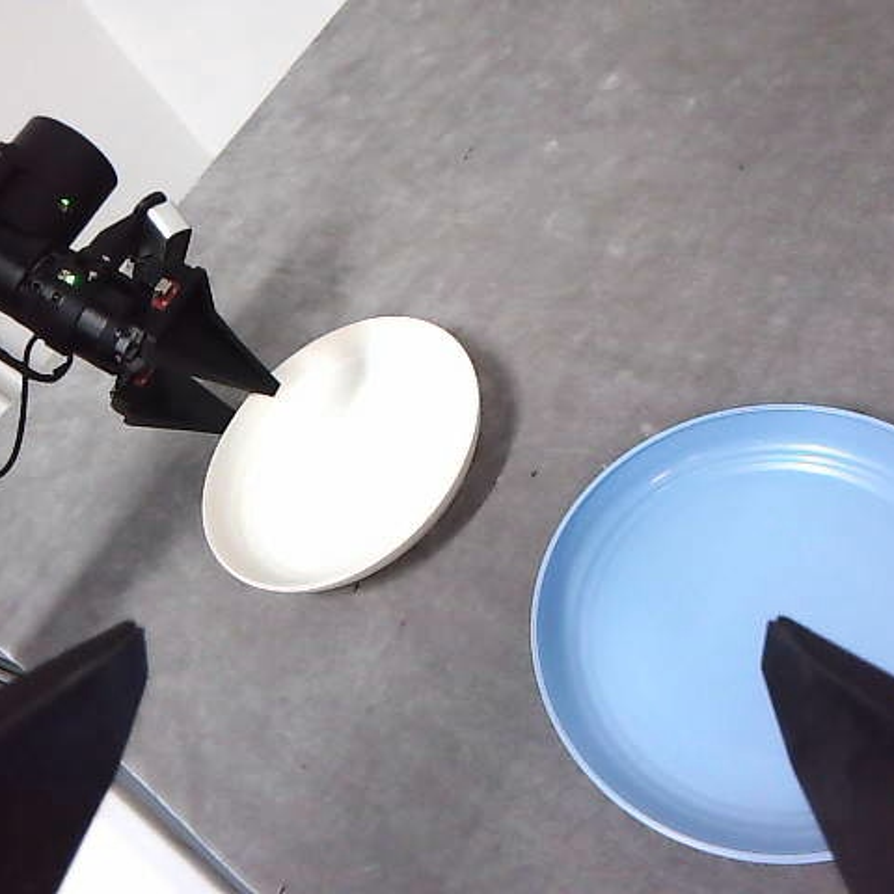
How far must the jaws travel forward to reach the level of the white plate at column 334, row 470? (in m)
About 0.390 m.
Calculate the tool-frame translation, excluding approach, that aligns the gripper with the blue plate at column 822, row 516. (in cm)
Right 16.3 cm / down 9.4 cm.
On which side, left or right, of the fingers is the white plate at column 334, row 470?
Left.
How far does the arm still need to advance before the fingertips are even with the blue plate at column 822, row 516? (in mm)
About 234 mm.
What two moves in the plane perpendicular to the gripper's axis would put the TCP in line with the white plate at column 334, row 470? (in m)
Left 0.077 m / down 0.137 m.
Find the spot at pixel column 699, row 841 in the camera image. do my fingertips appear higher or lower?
Higher.
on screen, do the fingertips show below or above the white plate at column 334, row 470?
Below.
